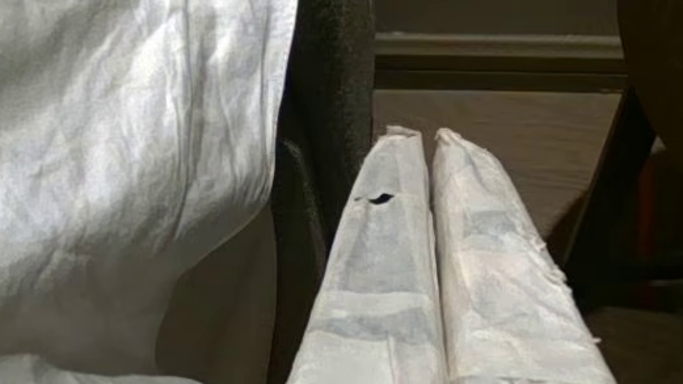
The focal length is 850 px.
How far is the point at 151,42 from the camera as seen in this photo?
0.24 m

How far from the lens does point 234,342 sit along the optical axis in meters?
0.39

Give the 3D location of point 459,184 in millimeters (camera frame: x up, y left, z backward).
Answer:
(1, -17, -119)

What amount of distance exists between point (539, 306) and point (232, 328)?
1.004 feet

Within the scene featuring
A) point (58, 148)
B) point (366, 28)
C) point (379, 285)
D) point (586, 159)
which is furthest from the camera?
point (586, 159)

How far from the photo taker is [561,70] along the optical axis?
3.025ft

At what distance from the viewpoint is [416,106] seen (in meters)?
0.95

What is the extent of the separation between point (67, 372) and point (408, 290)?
0.14 metres

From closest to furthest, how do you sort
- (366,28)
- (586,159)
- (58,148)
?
(58,148)
(366,28)
(586,159)

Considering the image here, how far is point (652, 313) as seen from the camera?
788 mm

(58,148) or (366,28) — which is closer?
(58,148)

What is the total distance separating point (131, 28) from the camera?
0.778 ft

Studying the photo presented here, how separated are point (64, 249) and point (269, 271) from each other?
0.26m

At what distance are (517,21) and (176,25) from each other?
0.69m

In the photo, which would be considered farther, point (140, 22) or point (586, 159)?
point (586, 159)

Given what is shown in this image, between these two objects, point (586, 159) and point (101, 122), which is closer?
point (101, 122)

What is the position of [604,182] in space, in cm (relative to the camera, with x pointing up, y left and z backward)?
(0.7, -19.3, -61.6)

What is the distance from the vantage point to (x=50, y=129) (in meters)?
0.21

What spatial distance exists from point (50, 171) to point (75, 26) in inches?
1.67

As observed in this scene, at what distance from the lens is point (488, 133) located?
919mm

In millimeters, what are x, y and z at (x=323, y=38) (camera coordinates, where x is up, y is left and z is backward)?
(92, 9, -508)

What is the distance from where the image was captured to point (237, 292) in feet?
1.29

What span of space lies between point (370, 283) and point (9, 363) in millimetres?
123
